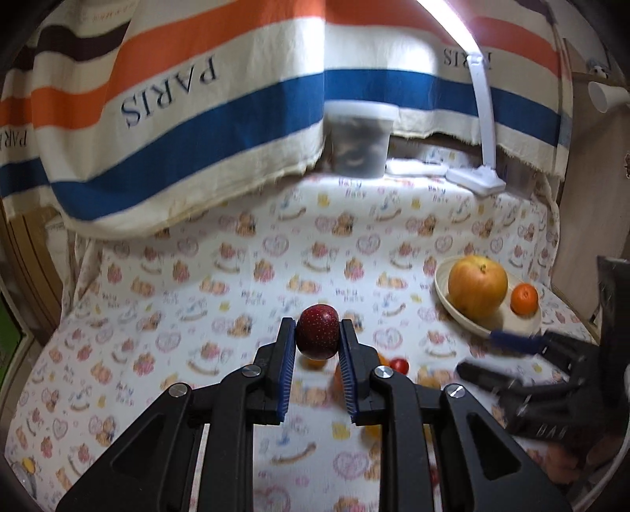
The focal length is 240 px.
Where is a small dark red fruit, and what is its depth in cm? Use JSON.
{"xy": [318, 324], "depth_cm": 10.7}
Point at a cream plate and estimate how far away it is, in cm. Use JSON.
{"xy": [504, 320], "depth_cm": 26.2}
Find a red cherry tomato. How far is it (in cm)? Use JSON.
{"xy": [401, 363], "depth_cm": 20.9}
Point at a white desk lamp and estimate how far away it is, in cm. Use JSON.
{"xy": [482, 180], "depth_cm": 30.2}
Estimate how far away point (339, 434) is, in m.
0.17
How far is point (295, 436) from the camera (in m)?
0.17
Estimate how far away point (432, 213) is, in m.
0.32
